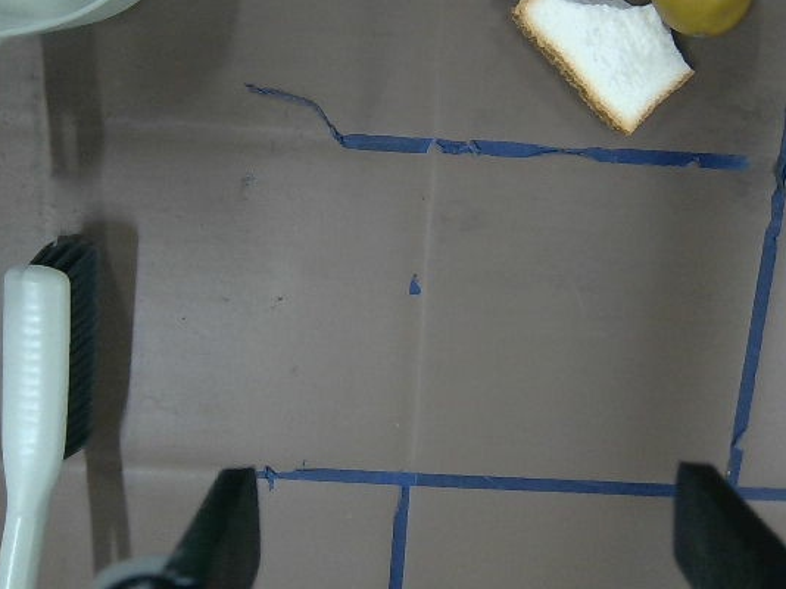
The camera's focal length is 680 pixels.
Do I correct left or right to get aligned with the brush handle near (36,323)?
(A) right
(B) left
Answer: (B)
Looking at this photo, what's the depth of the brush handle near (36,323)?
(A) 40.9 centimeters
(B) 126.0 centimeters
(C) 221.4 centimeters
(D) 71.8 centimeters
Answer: (A)
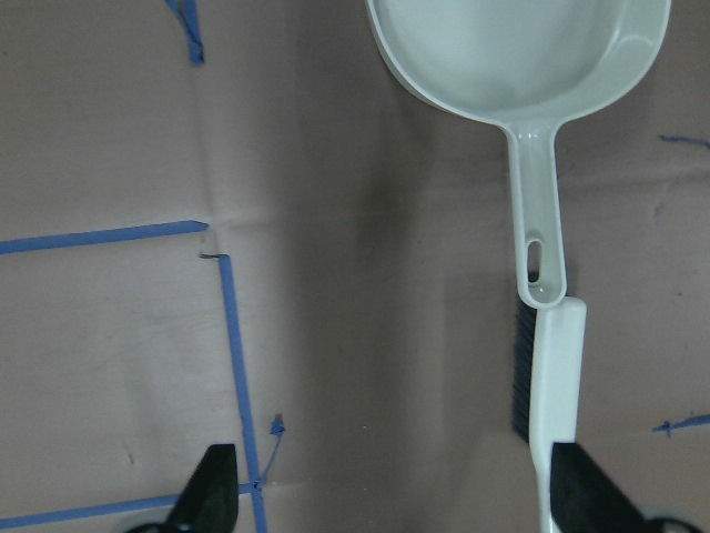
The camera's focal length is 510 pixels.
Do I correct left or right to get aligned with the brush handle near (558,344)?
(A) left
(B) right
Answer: (B)
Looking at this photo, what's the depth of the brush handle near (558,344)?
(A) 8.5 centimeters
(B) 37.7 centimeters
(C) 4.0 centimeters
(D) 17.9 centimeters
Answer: (B)
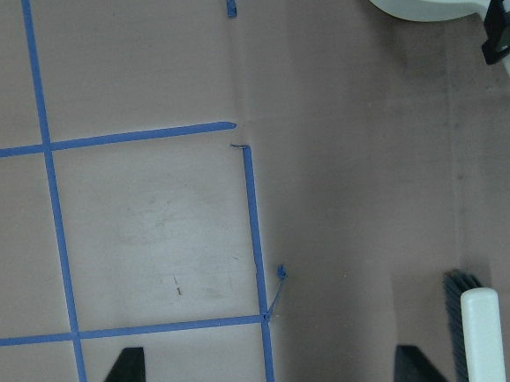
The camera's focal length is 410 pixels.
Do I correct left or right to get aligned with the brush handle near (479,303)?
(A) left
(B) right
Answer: (B)
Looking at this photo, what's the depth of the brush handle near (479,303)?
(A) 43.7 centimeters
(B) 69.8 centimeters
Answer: (A)
